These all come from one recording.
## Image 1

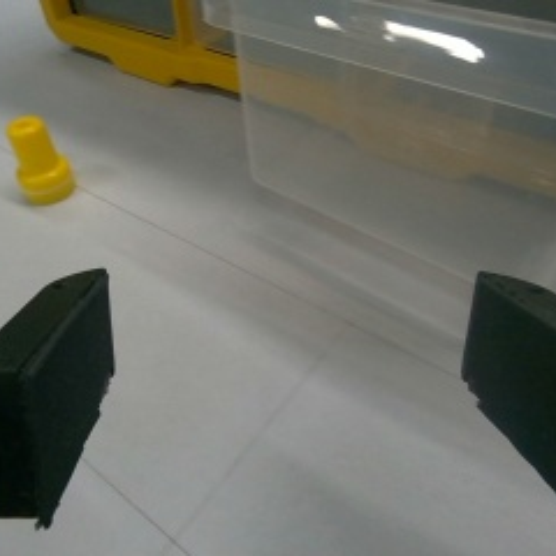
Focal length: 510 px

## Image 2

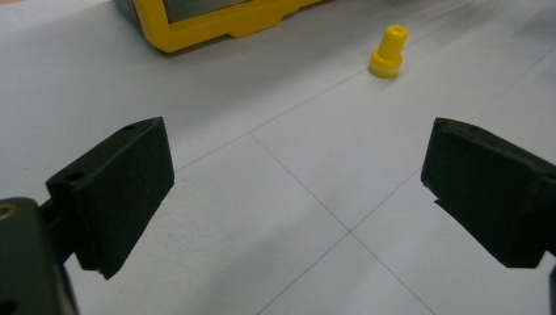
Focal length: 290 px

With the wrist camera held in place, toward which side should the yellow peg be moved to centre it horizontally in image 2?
left
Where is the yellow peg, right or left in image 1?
left
